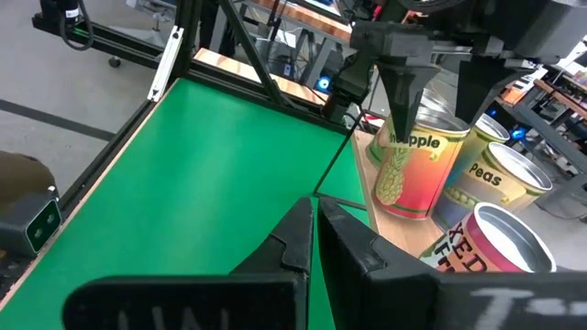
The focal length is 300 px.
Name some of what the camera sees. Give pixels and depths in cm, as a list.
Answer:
- orange Pineapple label (414, 174): 28.9 cm

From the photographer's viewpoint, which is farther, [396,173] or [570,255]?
[570,255]

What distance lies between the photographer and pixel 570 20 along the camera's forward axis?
179mm

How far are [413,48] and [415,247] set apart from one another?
0.192 meters

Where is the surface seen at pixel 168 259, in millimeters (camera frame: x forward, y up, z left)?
(345, -112, 145)

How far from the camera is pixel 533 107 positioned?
11.480 ft

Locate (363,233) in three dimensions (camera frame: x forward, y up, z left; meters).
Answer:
(0.076, -0.018, -0.018)

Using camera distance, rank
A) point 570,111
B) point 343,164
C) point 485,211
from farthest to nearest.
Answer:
point 570,111 > point 343,164 > point 485,211

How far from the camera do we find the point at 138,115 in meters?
0.509

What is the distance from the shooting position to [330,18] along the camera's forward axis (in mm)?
1551

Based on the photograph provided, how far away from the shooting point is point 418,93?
0.242m

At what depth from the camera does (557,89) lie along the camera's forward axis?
10.322 feet

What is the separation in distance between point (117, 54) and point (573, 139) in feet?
13.160

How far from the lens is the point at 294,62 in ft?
8.214

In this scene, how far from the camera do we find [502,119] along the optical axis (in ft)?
10.572

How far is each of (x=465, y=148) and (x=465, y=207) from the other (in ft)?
0.267

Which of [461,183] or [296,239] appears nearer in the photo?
[296,239]

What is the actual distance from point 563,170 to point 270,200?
151.42 inches
